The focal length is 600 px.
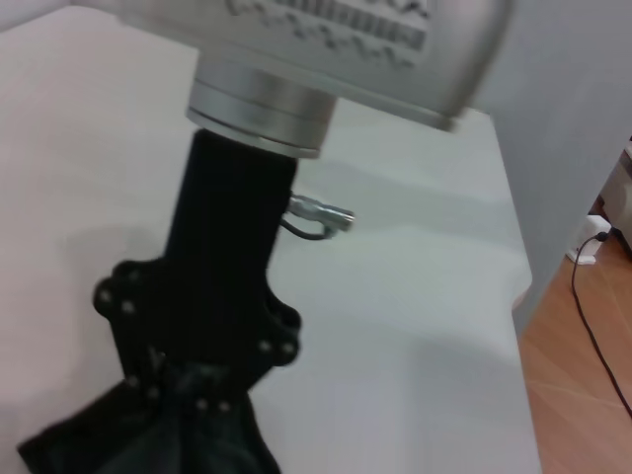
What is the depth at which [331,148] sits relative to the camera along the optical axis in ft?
2.062

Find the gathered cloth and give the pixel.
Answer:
[119, 445]

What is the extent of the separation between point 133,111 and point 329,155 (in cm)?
19.9

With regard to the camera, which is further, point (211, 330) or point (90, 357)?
point (90, 357)

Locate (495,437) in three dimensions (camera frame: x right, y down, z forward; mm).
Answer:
(108, 115, 352)

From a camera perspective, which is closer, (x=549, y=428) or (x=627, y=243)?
(x=549, y=428)

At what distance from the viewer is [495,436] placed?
0.352 metres

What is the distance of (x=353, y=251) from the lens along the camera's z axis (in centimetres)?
47.8

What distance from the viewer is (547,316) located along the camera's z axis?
5.540 ft

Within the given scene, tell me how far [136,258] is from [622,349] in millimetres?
1580

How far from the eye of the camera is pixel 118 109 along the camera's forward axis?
595 mm

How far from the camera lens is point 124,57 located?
27.79 inches

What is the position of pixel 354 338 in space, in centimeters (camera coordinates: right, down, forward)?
(2.9, 6.5, 39.5)

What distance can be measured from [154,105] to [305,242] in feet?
0.834

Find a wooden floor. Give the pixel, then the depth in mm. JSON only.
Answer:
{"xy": [583, 396], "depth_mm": 1453}

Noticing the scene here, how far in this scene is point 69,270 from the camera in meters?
0.390

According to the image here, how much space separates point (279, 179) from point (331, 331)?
176mm

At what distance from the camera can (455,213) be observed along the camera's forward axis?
0.567 meters

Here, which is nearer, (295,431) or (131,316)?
(131,316)
